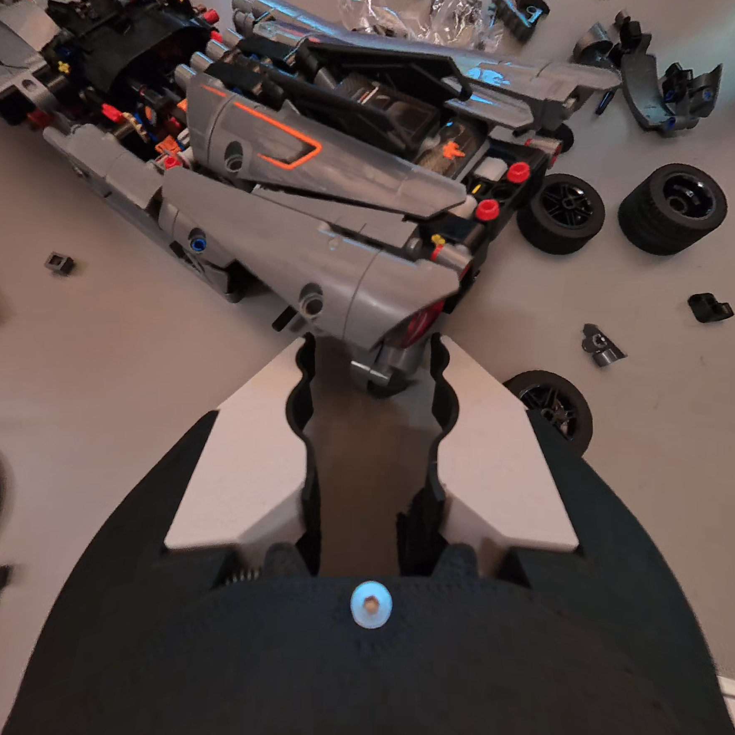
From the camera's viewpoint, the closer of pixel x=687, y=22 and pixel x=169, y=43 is pixel x=169, y=43.
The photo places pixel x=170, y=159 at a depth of 5.0 inches.
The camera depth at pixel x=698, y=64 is 9.3 inches.
